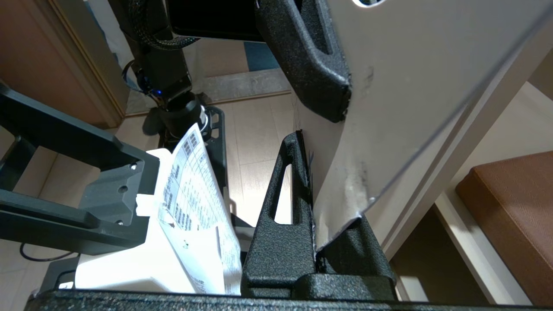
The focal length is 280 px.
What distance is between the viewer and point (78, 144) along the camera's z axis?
0.227m

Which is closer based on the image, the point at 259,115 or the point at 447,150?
the point at 447,150

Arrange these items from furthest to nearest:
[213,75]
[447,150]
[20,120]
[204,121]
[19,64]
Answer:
[213,75]
[19,64]
[204,121]
[447,150]
[20,120]

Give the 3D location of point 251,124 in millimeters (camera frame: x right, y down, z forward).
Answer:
(-127, -184, 1430)

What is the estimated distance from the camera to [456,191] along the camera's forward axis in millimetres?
582

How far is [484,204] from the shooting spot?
0.512 meters

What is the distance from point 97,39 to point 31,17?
0.293 metres

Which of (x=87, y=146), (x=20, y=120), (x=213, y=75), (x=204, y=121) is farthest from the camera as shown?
(x=213, y=75)

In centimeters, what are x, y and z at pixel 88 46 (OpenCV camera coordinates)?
(-90.8, -55.4, 132.3)

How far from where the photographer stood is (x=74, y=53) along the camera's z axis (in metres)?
1.265

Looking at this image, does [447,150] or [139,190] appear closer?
[139,190]

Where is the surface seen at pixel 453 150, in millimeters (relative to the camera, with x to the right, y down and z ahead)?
(259, -14, 400)

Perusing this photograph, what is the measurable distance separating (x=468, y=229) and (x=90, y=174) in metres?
1.497

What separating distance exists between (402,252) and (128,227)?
0.846 m

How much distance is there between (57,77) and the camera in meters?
1.288

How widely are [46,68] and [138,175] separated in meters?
1.434

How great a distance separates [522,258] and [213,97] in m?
1.518

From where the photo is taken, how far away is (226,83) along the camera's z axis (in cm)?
169.8

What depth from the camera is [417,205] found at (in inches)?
20.13

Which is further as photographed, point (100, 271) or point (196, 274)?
point (196, 274)

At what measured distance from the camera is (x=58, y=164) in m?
1.421

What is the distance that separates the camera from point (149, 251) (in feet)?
0.713
